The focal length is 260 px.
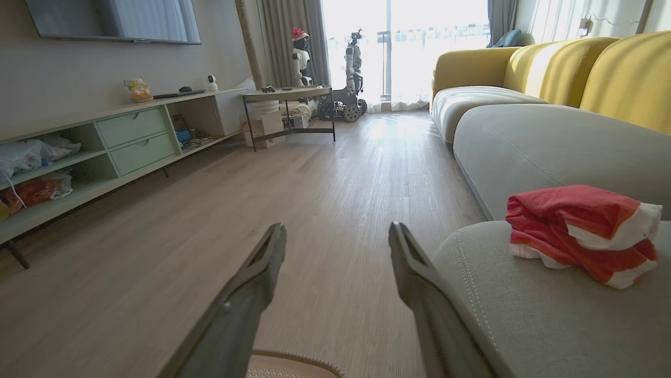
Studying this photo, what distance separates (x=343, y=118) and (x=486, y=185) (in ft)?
8.630

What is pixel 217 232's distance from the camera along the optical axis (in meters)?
1.162

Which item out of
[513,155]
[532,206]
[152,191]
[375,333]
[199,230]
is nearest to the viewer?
[532,206]

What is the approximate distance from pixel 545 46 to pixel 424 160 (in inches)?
45.52

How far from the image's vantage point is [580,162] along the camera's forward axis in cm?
60.7

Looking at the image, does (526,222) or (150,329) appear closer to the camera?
(526,222)

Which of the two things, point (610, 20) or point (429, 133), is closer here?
point (610, 20)

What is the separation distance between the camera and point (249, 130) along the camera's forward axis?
2.376 m

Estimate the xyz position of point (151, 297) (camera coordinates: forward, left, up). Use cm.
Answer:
(83.3, 59.2, -35.3)

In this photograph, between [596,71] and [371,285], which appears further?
[596,71]

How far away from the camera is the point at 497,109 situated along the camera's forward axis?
123.6 cm

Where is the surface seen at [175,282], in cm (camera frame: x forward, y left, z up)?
(89.3, 54.7, -32.2)

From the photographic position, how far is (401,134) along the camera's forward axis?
245.0 centimetres

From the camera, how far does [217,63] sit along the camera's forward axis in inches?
104.04

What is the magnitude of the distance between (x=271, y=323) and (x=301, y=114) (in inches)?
100.76

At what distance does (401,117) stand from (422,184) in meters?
1.999

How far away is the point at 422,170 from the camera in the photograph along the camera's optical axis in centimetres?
160.3

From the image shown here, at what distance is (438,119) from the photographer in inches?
82.10

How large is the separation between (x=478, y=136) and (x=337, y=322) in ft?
3.134

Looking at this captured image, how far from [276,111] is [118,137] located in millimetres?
1314

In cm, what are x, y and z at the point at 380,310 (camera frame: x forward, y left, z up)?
(71.3, -12.8, -33.3)

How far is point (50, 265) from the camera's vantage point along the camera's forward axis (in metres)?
1.052

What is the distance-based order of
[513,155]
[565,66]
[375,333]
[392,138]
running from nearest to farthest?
[375,333]
[513,155]
[565,66]
[392,138]
